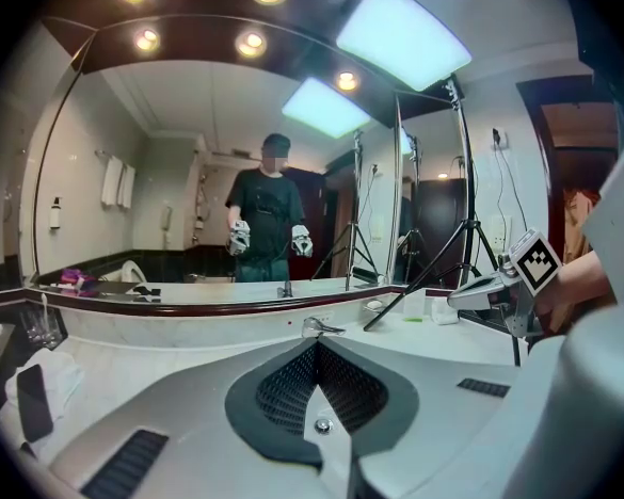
Tell me how far into the scene the point at (287, 387) sits, measured from the camera.
The camera is 2.7 in from the point at (287, 387).
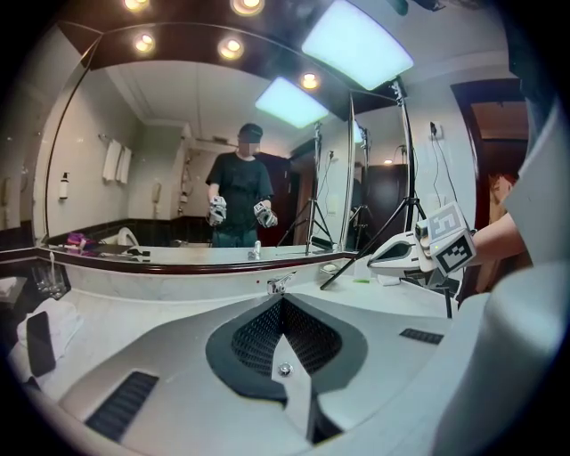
Tell me how far into the scene the point at (204, 259) sits, measured from the camera.
The camera is 28.1 in from the point at (204, 259).
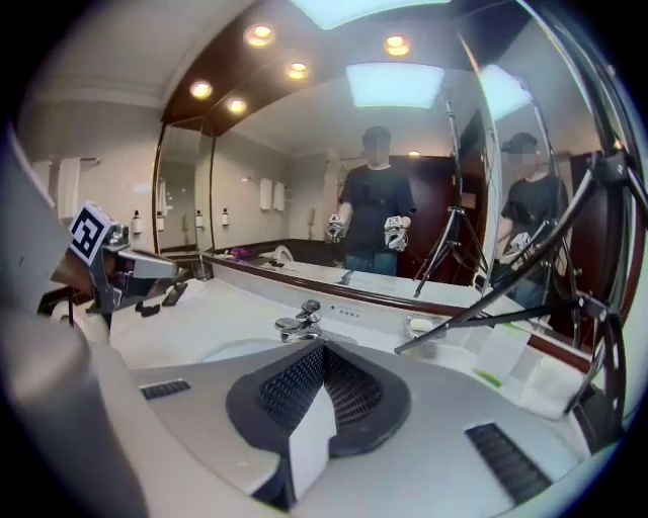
Tell me how far into the scene the point at (376, 318) sits, measured from the camera.
The camera is 16.3 in from the point at (376, 318).
